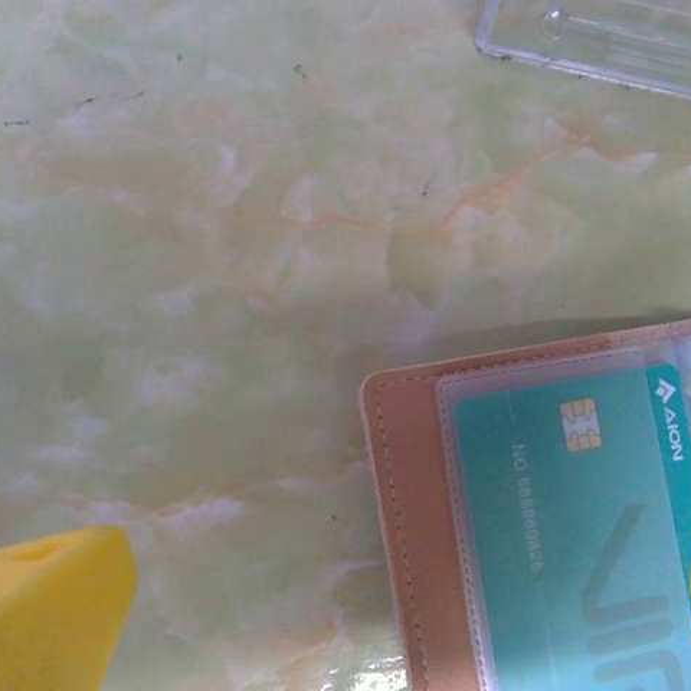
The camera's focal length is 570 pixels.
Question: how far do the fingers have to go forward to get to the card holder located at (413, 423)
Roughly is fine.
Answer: 0.04 metres

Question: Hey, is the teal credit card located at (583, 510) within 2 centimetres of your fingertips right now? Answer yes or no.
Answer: No

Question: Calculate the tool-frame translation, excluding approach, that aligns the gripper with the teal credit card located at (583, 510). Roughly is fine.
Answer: Right: 0.04 metres, then down: 0.02 metres

